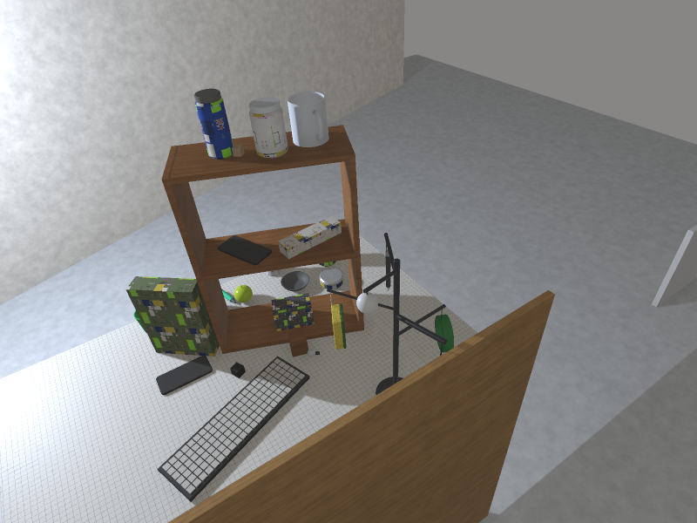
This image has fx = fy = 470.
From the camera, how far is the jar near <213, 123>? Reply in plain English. Looking through the camera, the jar near <213, 123> is about 3.5 feet away.
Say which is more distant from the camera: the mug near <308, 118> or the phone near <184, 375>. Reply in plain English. Of the pair the mug near <308, 118> and the phone near <184, 375>, the one farther out is the phone.
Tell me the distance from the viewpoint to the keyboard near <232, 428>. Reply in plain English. The distance from the camera to the keyboard near <232, 428> comes out to 4.1 feet.
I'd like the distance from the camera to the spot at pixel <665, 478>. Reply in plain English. The spot at pixel <665, 478> sits 6.6 feet from the camera.
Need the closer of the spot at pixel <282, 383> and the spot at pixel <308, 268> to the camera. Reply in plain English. Between the spot at pixel <308, 268> and the spot at pixel <282, 383>, the nearer to the camera turns out to be the spot at pixel <282, 383>.
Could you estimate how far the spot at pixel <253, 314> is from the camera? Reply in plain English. From the look of it, the spot at pixel <253, 314> is 5.1 feet from the camera.
